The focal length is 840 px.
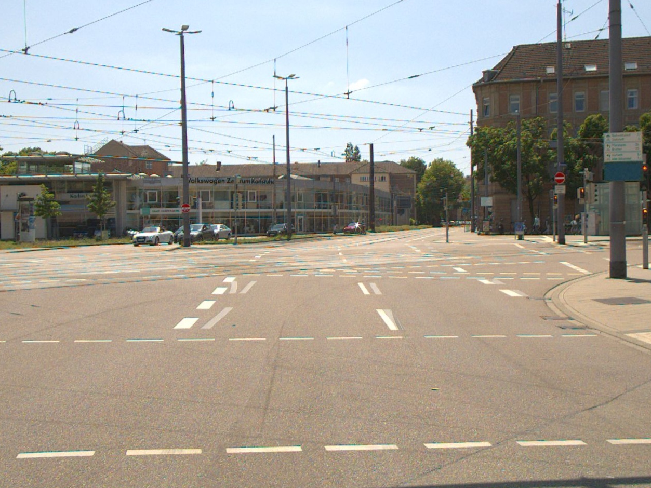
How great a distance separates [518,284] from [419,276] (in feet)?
9.83

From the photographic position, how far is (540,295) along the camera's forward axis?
61.6ft

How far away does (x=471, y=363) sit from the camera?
9793 millimetres

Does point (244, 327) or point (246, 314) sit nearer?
point (244, 327)

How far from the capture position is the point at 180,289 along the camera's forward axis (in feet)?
63.4

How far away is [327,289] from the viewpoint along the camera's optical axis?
64.7 ft

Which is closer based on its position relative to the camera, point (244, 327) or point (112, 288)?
point (244, 327)

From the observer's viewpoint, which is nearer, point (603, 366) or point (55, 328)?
point (603, 366)

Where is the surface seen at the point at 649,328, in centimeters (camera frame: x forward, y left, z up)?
(1292, -490, -122)

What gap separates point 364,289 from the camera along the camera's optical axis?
1984 centimetres

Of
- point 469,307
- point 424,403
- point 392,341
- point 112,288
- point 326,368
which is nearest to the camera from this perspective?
point 424,403

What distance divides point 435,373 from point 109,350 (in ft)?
13.9

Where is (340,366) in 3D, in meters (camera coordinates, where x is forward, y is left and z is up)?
(9.42, -0.16, -1.30)

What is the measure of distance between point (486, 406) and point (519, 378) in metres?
1.57

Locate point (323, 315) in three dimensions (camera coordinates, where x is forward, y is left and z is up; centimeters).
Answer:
(1472, 3, -119)

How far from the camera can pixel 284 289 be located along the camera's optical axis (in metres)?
19.7

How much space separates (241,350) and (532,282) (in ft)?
43.0

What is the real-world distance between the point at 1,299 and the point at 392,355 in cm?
1012

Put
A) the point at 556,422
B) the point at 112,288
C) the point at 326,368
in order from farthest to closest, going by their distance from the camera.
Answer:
the point at 112,288 > the point at 326,368 > the point at 556,422

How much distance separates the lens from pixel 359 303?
16.8 m

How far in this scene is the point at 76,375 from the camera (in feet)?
28.5

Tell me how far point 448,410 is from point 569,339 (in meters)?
5.26

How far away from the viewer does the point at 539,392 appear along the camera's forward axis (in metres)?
7.96
